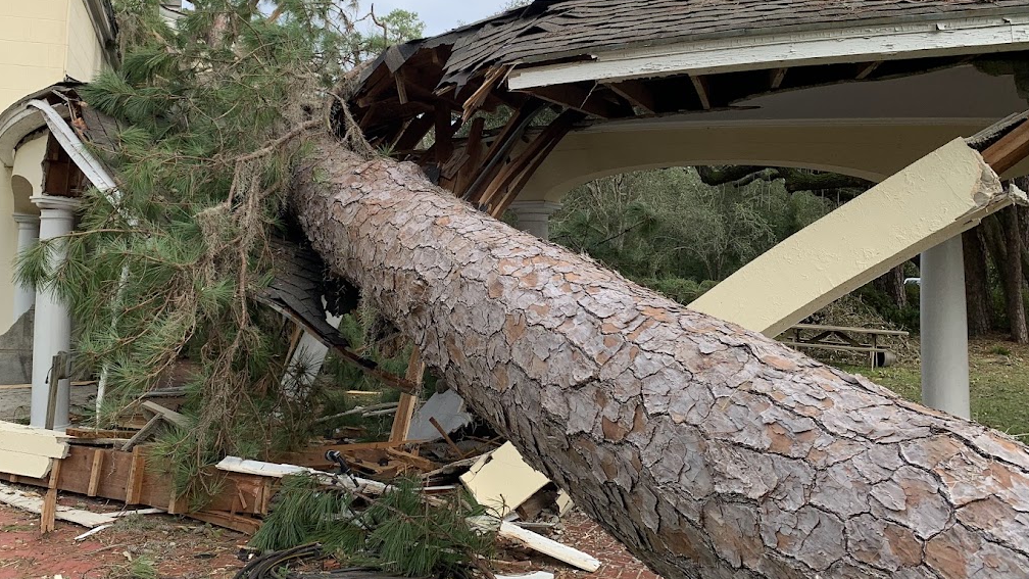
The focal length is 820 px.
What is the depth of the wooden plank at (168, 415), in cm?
468.0
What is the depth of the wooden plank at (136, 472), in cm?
487.5
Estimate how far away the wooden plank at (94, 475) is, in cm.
502.3
